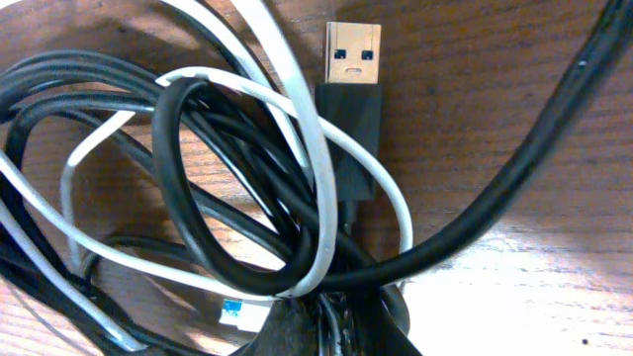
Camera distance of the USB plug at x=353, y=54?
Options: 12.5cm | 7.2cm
7.2cm
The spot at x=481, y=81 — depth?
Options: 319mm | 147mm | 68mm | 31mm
68mm
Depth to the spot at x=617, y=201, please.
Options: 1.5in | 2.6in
2.6in
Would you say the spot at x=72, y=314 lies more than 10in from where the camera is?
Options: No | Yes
No
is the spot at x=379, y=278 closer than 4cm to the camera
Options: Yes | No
No
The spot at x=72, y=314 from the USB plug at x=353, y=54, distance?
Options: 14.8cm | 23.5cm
14.8cm
